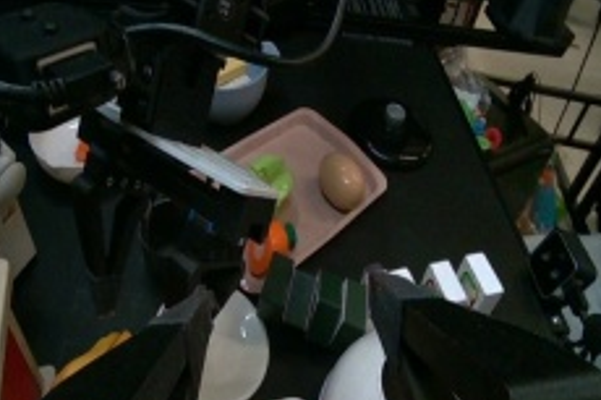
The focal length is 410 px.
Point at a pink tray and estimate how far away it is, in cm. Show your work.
Position in the image: (301, 137)
Endpoints: (277, 120), (344, 226)
Apparent size = √((344 - 277)² + (226 - 120)²) = 125 px
Actual size ≈ 12.7 cm
Depth = focal length · actual size / apparent size = 410 · 12.7 / 125 = 41.7 cm
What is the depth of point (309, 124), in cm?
46.7
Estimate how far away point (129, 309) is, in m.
0.329
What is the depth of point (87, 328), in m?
0.317
